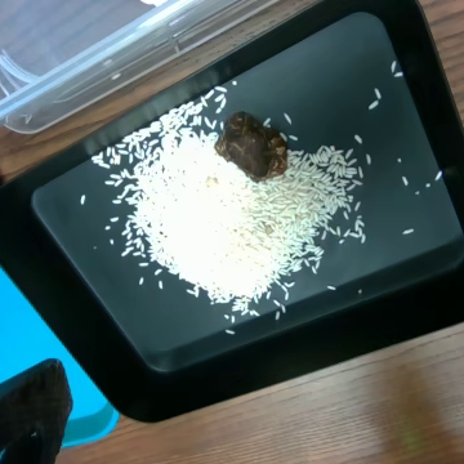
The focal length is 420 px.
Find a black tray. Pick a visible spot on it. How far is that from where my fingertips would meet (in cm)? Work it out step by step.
Where the fingertips would meet: pixel (266, 383), depth ≈ 9.5 cm
Black tray: pixel (165, 365), depth ≈ 32.5 cm
Ahead = object depth − fingertip depth = 32.5 − 9.5 = 23.0 cm
Right of the fingertips ≈ -7.9 cm
Down from the fingertips ≈ 7.0 cm
Distance = √(ahead² + right² + down²) = √(23.0² + (-7.9)² + 7.0²) = 25.3 cm
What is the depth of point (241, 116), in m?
0.24
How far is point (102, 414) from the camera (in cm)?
34.7
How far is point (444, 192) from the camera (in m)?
0.25
